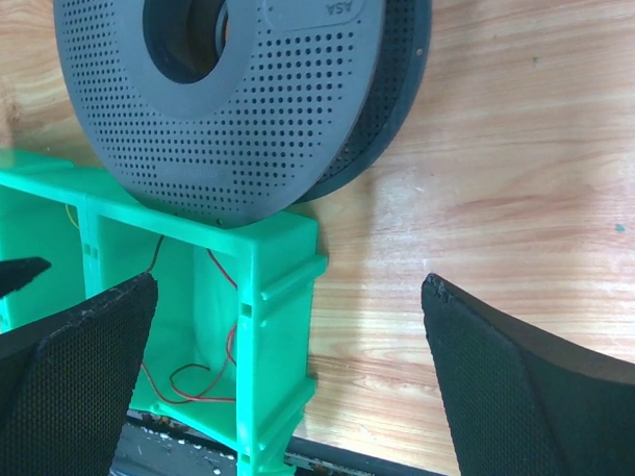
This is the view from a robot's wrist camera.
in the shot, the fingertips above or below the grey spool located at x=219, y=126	below
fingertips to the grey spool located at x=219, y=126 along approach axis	3.5 inches
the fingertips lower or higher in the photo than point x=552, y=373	higher
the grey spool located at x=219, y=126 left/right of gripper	left
